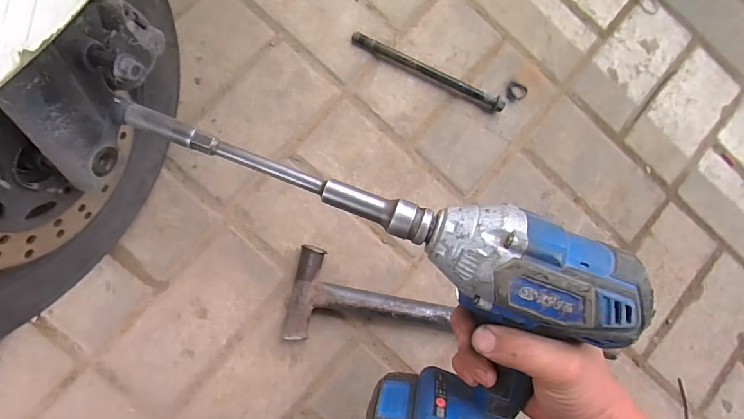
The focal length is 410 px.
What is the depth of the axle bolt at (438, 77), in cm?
48.7
